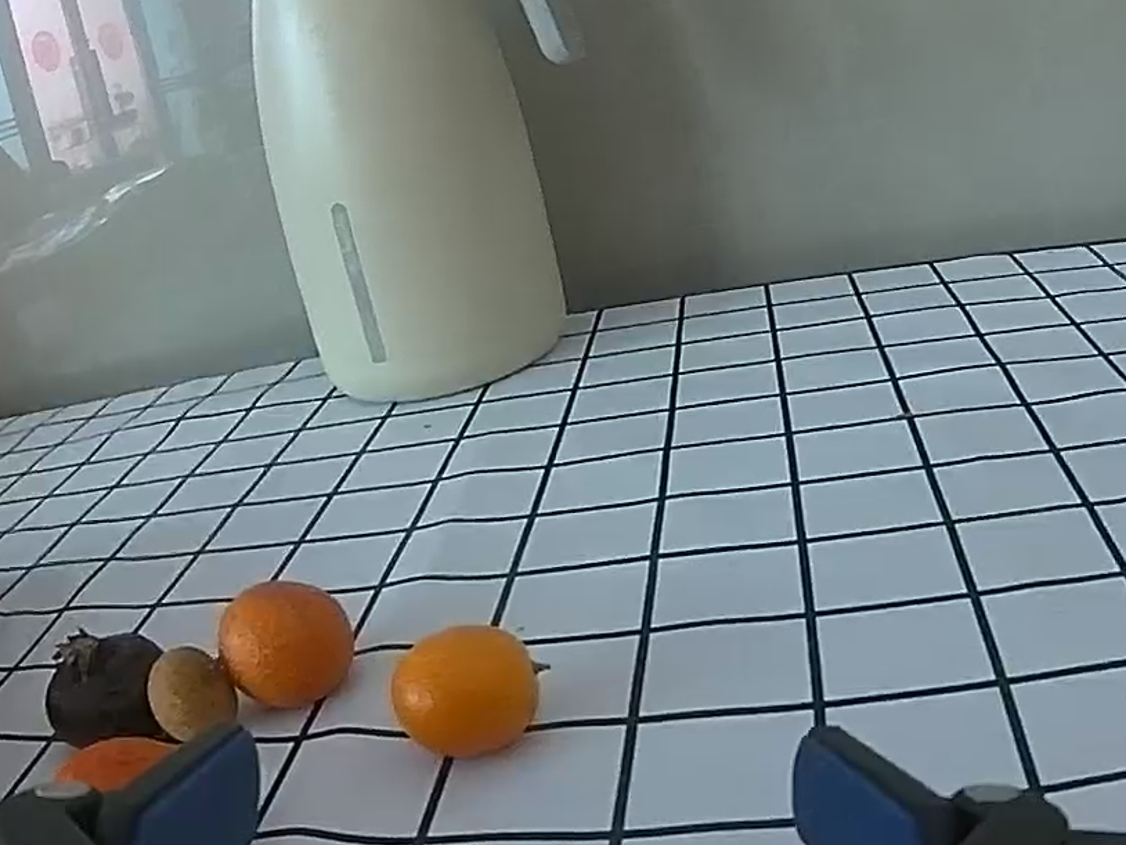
If a robot that mixes up left and right were told to grab the one on the left in this view, which of the orange at pixel (464, 690) or the dark brown wrinkled fruit at pixel (94, 696) would it grab? the orange
Does hugging the left side of the frame give more or less clearance from the small greenish-brown kiwi-like fruit at pixel (187, 690) than hugging the right side? less
If the small greenish-brown kiwi-like fruit at pixel (187, 690) tows the orange at pixel (464, 690) behind it, which way is the pair heading in the image, right or left? left
